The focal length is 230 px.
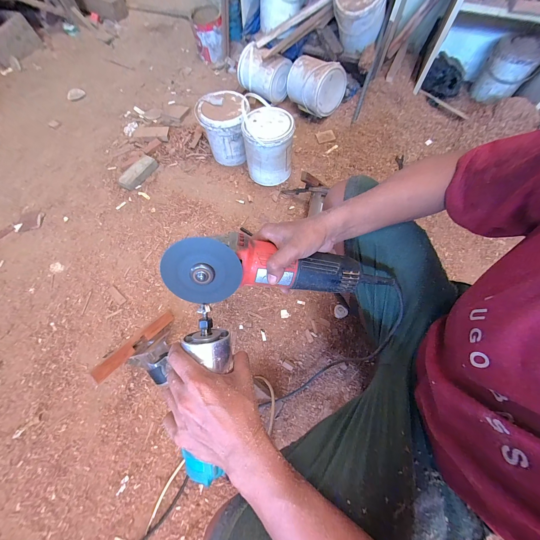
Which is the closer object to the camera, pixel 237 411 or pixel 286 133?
pixel 237 411

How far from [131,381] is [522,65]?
2.00 m

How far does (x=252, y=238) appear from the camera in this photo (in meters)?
0.34

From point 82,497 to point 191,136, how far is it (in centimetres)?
127.2

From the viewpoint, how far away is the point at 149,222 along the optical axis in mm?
900

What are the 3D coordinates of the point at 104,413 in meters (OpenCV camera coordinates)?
(-0.443, 0.383, 0.624)

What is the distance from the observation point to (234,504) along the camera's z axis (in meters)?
0.26

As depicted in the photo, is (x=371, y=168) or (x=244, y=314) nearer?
(x=244, y=314)

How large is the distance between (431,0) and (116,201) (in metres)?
1.75

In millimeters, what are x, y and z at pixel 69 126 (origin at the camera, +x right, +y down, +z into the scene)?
(-1070, -769, 1248)

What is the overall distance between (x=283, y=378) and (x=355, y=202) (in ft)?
1.69

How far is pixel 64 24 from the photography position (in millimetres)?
1709

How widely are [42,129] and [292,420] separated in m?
1.80

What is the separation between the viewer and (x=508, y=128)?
3.252 ft

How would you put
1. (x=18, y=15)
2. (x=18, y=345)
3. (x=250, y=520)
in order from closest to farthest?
1. (x=250, y=520)
2. (x=18, y=345)
3. (x=18, y=15)

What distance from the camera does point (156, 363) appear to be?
0.59 m

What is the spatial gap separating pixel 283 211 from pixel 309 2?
0.99 metres

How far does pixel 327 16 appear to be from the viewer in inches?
41.00

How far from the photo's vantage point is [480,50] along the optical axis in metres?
1.21

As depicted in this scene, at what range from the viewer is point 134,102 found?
1.31 metres

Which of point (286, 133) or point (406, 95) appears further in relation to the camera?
point (406, 95)

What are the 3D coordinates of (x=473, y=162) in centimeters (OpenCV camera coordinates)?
(26.6, -14.1, 30.4)

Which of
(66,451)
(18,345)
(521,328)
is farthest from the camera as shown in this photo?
(18,345)
